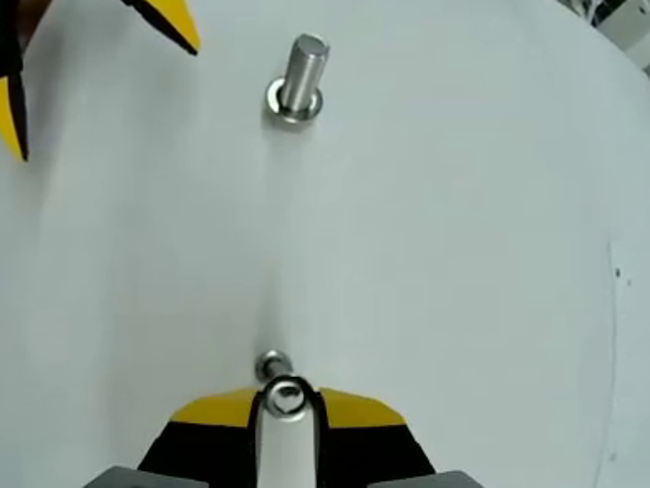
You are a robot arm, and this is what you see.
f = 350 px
Say the depth of the surface at (19,118). Tell me briefly.
12.4 centimeters or so.
Work out how far the surface at (70,67) is from the surface at (272,133). Tell me briefly.
They're about 16.5 centimeters apart.
the camera and the surface at (360,29) less than 10 centimeters apart? (Y/N)
N
Tell me whether the surface at (528,34) is closer to the camera than the surface at (465,319). (Y/N)
N
